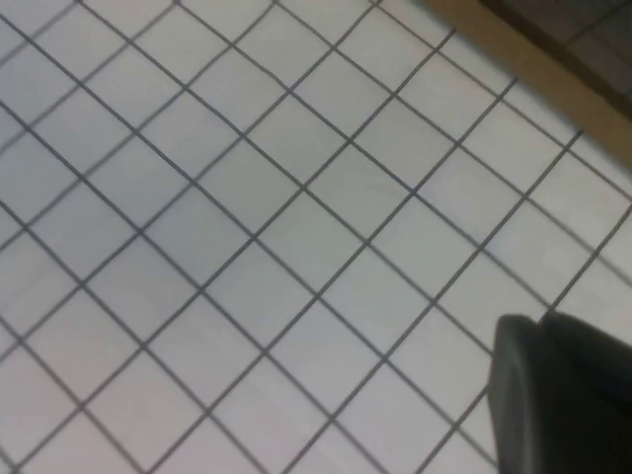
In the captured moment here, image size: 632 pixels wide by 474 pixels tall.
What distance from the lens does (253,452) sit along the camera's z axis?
297mm

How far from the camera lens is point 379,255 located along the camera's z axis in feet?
1.07

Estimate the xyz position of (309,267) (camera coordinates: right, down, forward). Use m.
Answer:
(0.001, 0.013, 0.325)

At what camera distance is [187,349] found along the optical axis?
31.3 cm

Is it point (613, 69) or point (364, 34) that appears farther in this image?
point (364, 34)

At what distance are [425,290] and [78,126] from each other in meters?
0.22

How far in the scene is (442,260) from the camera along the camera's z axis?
327 millimetres

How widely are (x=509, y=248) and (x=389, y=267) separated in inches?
2.62

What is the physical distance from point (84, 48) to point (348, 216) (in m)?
0.19

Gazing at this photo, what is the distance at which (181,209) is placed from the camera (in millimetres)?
336

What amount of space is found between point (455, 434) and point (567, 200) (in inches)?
5.68

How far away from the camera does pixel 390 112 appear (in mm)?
354

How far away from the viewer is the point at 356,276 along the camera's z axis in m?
0.32

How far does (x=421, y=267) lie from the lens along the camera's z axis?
326 millimetres

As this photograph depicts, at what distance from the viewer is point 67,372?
309 mm

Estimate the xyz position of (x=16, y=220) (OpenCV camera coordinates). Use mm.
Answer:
(-162, -13, 335)

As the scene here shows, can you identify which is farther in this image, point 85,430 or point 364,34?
point 364,34

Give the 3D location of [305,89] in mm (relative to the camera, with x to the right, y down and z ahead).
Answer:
(-1, -93, 359)

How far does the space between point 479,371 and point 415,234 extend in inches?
3.15

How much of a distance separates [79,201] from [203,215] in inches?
2.77

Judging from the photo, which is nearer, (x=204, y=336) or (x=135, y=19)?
(x=204, y=336)
